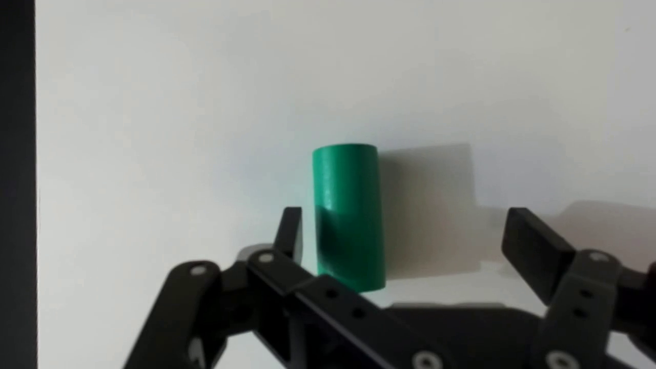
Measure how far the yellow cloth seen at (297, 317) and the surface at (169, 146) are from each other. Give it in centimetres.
No yellow cloth visible.
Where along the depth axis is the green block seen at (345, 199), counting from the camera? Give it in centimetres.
15 cm.
